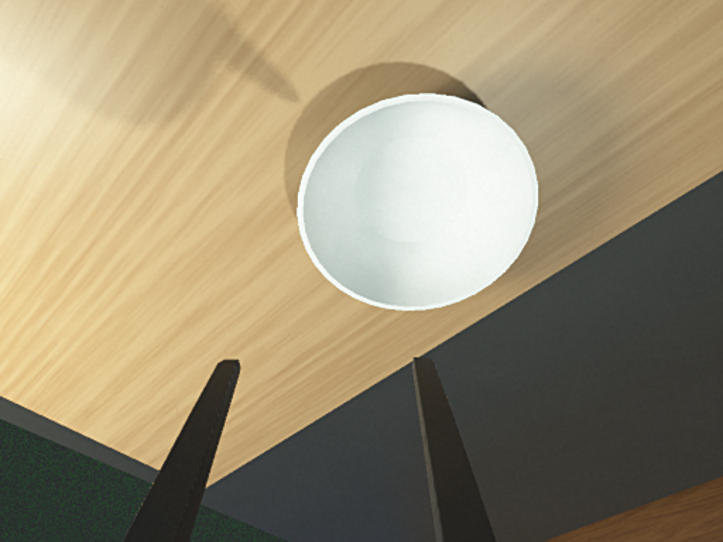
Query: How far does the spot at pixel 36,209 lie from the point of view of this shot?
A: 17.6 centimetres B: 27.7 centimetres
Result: B
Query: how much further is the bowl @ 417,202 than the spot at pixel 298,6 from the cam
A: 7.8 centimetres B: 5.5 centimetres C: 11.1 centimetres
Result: B
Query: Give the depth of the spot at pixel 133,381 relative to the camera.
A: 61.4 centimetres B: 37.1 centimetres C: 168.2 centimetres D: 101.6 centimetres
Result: B
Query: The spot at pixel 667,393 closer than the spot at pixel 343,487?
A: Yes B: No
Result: A
